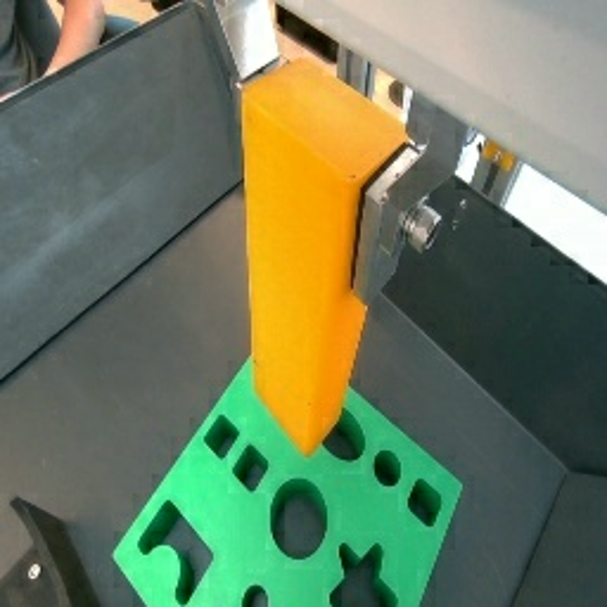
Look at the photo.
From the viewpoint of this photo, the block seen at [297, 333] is 0.164 m away.
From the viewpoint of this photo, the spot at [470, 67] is 0.069 m away.
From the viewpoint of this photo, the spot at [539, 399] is 0.397 m away.
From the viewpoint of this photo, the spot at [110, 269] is 0.509 m away.
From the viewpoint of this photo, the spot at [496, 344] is 0.412 m away.
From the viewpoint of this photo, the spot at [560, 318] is 0.353 m away.
